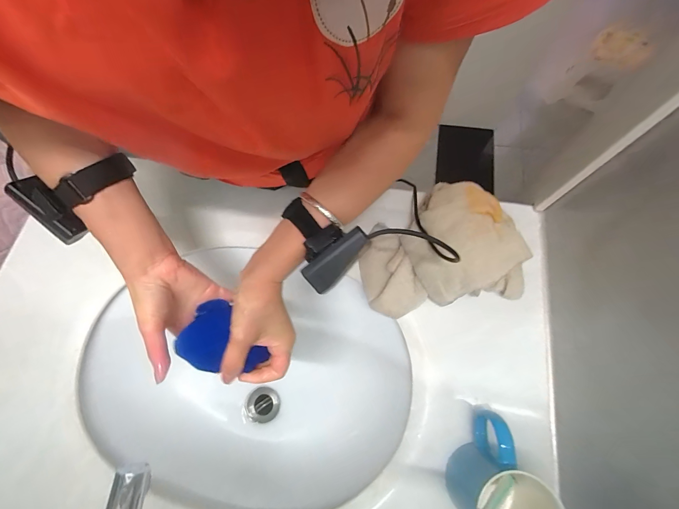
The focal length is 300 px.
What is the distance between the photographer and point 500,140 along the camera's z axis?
1487mm

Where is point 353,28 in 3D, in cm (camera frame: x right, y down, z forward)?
(0.7, -11.3, 14.9)

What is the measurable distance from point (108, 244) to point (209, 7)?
0.263 m

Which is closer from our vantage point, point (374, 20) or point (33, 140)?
point (374, 20)

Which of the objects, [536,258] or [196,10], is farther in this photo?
[536,258]

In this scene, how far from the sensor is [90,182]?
0.288 meters

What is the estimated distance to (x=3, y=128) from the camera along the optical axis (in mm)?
256

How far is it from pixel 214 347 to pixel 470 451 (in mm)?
319

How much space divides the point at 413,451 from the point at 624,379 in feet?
0.830

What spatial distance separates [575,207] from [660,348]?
1.081ft

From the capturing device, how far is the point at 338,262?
0.279 metres

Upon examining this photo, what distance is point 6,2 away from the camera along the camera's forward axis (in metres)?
0.123

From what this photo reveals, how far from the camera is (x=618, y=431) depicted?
334mm

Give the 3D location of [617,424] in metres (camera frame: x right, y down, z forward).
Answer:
(0.314, 0.192, 0.336)

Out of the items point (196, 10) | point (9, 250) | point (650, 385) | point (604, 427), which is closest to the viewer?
point (196, 10)

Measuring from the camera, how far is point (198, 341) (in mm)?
316

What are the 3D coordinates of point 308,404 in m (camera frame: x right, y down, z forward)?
(-0.056, 0.271, 0.535)

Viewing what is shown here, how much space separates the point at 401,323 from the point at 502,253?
16.1 cm

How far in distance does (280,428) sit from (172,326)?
30.3 cm

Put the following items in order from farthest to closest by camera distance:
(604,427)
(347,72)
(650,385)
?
(604,427), (650,385), (347,72)

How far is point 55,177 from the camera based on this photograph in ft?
0.919

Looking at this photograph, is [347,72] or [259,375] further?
[259,375]

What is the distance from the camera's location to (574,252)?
431 mm
